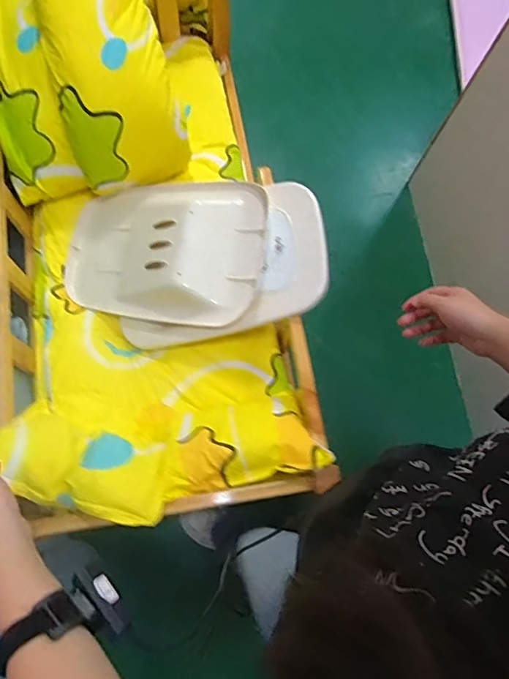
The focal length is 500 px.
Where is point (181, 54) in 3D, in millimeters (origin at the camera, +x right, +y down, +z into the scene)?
(-220, -860, 1495)

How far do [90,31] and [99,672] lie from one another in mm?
1137

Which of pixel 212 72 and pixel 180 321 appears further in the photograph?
pixel 212 72

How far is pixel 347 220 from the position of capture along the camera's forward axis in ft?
5.790

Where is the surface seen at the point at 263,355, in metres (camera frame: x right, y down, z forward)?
(0.022, 0.040, 1.205)

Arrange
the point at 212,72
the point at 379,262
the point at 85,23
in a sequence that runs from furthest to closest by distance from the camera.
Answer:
the point at 379,262
the point at 212,72
the point at 85,23

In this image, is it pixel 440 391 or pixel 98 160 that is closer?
pixel 98 160

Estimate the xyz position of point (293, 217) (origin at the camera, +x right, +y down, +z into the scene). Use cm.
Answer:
(8.7, -27.1, 110.3)

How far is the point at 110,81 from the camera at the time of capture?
110.1 centimetres

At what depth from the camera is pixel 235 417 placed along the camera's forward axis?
1002 mm

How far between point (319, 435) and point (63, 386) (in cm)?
60.5

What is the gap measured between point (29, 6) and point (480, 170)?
1.191 metres

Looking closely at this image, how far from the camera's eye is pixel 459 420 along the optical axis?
1.541 metres

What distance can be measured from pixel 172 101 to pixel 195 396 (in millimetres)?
697

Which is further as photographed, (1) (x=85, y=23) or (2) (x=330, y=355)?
(2) (x=330, y=355)

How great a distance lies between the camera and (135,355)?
119.5cm

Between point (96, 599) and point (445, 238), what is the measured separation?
1466 mm

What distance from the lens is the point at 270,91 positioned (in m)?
1.805

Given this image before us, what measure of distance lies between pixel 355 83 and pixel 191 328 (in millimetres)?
1332

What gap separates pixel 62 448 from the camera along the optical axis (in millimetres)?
966

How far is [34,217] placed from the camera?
1.305 m

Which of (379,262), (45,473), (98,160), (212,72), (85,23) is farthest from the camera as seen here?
(379,262)

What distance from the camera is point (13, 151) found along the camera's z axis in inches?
46.31
